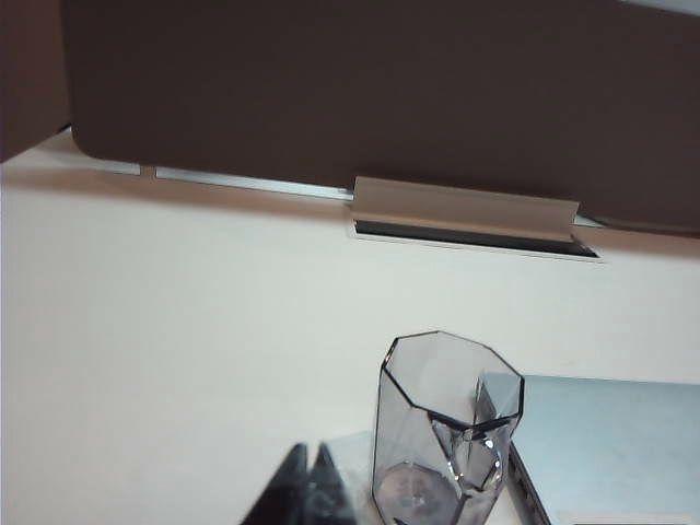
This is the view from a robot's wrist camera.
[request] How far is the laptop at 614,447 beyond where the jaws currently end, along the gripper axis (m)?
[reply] approx. 0.189 m
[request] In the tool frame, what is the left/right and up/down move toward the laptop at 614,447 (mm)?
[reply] 192 mm right, 212 mm down
